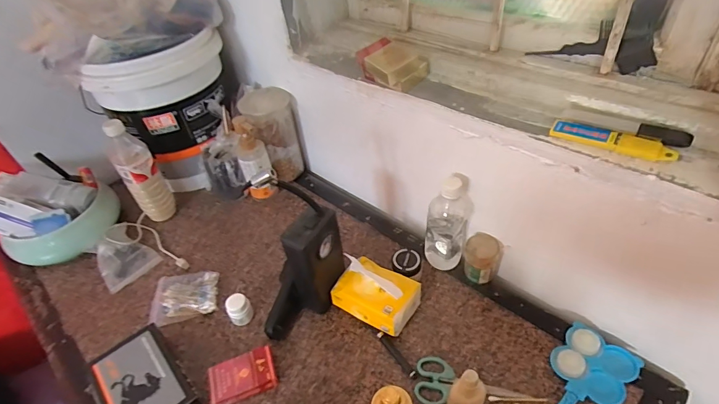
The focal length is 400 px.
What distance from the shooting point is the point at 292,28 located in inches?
28.48

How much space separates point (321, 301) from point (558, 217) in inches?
14.36

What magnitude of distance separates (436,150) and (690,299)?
369 millimetres

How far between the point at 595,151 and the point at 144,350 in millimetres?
652

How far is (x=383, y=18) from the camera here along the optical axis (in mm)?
705

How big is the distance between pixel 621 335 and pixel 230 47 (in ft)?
2.853

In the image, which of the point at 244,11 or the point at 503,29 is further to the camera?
the point at 244,11

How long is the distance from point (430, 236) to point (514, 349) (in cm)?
21.3

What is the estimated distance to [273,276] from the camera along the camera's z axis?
0.727 m

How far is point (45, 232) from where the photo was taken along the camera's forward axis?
0.735 metres

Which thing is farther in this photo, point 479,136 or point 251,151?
point 251,151

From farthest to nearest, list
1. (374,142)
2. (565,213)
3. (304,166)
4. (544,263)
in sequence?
(304,166) → (374,142) → (544,263) → (565,213)

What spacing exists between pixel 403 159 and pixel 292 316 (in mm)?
322

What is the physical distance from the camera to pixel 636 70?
0.485 metres

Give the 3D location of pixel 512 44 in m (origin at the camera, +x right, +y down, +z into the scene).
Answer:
(0.217, -0.223, 0.571)

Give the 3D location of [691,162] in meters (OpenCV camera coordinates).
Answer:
(0.351, -0.042, 0.427)

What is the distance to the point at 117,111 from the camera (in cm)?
76.5

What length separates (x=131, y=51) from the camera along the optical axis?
0.717 m

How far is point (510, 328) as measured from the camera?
608 mm

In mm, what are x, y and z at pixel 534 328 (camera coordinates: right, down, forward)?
(262, 190, 604)

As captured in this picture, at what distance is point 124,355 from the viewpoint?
58.5cm

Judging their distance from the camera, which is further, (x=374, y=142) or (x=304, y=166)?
(x=304, y=166)

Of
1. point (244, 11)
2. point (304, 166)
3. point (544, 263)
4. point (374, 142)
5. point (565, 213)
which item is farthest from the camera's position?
point (304, 166)
